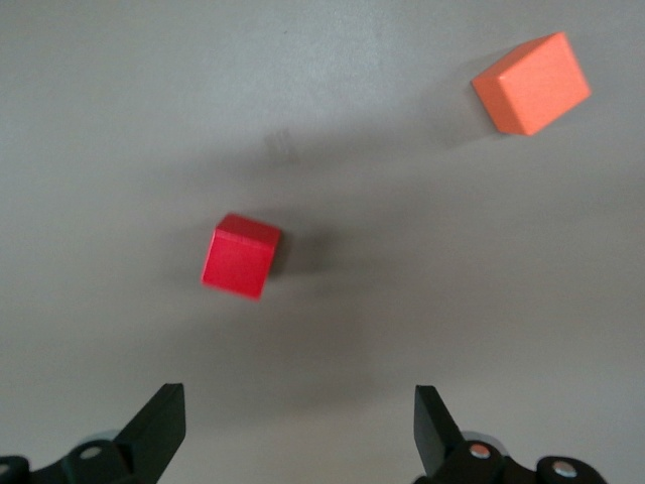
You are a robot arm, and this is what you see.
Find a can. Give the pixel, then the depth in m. I don't see any can in this image.
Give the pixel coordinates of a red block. (x=242, y=254)
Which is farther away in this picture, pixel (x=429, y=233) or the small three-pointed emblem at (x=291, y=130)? I can't find the small three-pointed emblem in this picture.
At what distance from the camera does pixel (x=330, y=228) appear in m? 0.344 m, roughly.
